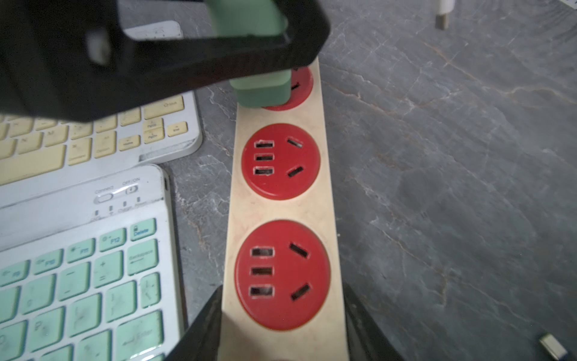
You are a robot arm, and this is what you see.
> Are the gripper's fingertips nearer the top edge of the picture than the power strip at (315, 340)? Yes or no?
Yes.
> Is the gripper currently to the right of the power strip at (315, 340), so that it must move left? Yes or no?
No.
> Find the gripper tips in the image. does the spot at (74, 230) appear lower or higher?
Higher.
